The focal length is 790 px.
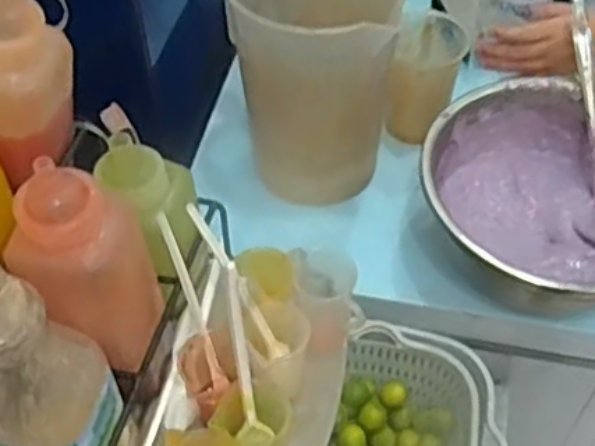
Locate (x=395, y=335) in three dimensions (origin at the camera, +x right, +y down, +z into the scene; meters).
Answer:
(0.090, 0.104, 0.721)

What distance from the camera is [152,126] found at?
0.871 metres

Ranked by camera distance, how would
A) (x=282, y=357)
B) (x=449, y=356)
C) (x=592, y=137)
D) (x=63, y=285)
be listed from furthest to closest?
(x=592, y=137) > (x=449, y=356) > (x=282, y=357) > (x=63, y=285)

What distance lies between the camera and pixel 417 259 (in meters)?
0.813

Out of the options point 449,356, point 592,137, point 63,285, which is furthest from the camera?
point 592,137

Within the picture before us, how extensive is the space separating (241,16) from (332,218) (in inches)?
9.73

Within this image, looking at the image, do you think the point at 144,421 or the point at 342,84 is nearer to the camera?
the point at 144,421

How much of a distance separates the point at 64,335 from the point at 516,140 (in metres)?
0.546

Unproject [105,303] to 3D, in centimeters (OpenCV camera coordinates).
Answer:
(-13.3, 5.6, 55.6)

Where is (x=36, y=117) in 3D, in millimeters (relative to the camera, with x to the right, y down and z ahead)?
(-182, -73, 570)

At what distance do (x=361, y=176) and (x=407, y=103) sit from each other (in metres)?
0.098

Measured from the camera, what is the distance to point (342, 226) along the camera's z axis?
0.846 meters

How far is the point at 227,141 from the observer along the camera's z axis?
0.936 m

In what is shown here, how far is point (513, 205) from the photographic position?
2.688 feet

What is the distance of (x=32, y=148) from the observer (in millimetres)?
572

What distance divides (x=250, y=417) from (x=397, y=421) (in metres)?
0.200

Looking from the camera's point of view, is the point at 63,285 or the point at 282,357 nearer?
the point at 63,285

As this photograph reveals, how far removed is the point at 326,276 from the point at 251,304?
13.1cm

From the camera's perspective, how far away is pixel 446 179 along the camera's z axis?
0.810 meters

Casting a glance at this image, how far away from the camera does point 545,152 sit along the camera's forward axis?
33.37 inches

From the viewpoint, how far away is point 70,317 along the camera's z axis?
55.1 cm

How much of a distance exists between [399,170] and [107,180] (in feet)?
1.274
